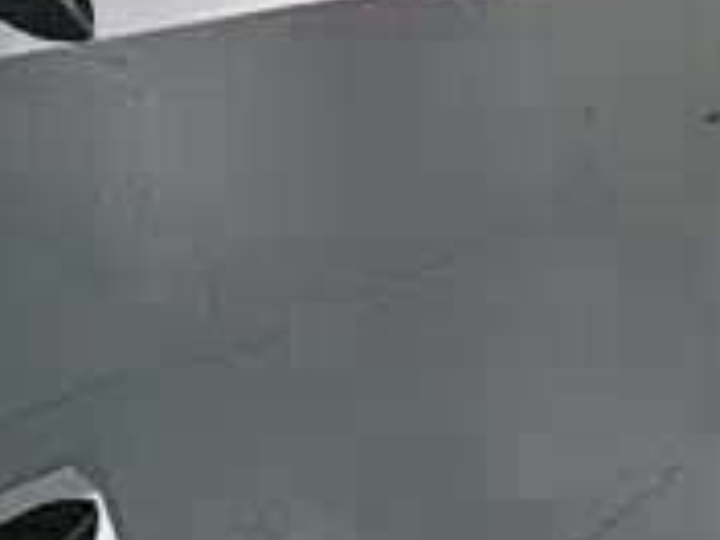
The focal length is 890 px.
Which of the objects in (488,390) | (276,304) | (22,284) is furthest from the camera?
(488,390)

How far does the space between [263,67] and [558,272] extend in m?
0.733

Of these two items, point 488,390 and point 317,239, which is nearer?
point 317,239

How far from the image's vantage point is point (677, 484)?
6.836ft

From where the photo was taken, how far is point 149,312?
3.804 ft

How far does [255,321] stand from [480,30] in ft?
1.979

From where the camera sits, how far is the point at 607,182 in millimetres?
1722

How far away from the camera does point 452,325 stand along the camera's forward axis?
1.504 metres

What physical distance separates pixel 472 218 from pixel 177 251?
537mm

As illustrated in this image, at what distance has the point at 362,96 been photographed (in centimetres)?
131.0

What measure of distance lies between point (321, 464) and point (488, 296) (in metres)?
0.418

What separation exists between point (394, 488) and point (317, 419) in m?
0.226

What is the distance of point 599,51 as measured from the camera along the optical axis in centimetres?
164.6

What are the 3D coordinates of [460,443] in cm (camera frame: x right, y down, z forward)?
(18.0, 30.7, 156.2)

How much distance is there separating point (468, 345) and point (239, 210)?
1.709 ft

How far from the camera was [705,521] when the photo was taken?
7.250 ft

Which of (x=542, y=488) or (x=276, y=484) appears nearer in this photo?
(x=276, y=484)

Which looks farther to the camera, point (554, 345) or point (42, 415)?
point (554, 345)

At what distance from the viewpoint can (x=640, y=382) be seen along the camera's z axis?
190.3 centimetres

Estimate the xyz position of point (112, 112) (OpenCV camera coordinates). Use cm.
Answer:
(-29.1, -18.7, 109.0)

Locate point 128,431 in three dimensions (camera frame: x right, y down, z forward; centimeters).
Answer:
(-29.1, 20.6, 116.8)

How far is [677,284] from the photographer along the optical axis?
6.377ft

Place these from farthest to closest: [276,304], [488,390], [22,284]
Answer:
1. [488,390]
2. [276,304]
3. [22,284]
